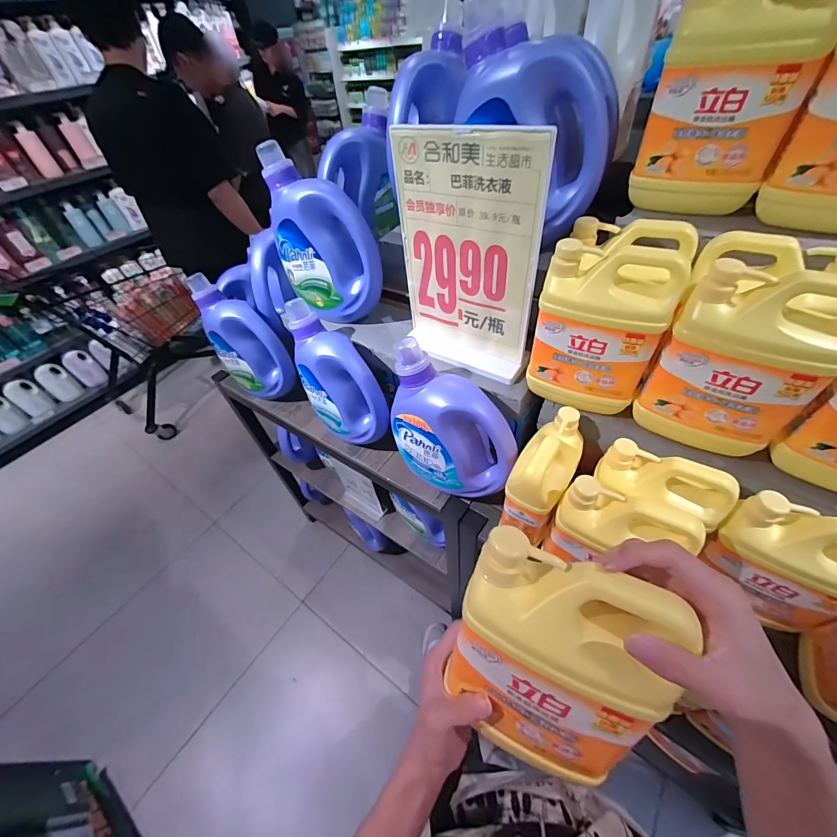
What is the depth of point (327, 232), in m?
0.622
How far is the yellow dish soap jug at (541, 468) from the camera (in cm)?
53.9
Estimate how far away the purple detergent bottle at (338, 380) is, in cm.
70.1
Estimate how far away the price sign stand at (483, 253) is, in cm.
54.1
